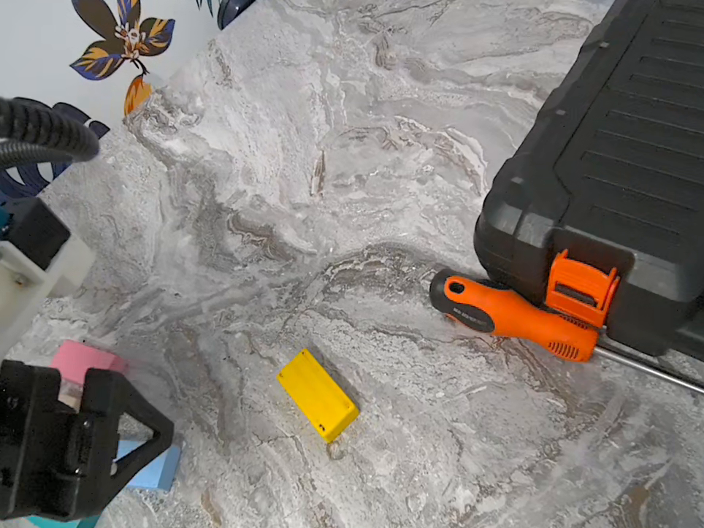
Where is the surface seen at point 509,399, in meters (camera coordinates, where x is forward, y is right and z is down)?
(0.303, 0.101, 0.081)

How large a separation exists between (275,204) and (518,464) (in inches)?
11.57

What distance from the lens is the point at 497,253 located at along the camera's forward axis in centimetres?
30.4

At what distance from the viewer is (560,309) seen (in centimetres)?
30.3

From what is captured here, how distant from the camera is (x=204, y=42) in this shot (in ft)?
2.143

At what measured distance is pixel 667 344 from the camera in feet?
0.863

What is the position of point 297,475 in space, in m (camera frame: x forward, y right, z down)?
(0.314, -0.036, 0.130)

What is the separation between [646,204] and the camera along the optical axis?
0.870ft

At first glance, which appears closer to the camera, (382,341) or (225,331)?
(382,341)

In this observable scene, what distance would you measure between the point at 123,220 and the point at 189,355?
0.182 m

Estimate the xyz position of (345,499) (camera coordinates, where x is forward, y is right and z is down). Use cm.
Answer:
(29.7, -0.4, 13.8)

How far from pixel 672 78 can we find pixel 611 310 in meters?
0.145

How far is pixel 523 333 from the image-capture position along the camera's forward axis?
1.010 feet

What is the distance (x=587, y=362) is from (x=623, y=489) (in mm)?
74

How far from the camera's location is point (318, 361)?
0.340 metres

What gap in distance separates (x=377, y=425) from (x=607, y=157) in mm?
209

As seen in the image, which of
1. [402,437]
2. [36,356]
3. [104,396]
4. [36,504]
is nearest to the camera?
[36,504]

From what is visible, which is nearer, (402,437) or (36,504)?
(36,504)

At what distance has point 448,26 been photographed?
53.6 cm

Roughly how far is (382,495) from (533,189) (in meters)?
0.195

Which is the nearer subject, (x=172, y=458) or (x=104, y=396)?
(x=104, y=396)

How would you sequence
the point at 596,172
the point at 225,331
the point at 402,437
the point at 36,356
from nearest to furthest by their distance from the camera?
1. the point at 596,172
2. the point at 402,437
3. the point at 225,331
4. the point at 36,356

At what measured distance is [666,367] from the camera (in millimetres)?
289
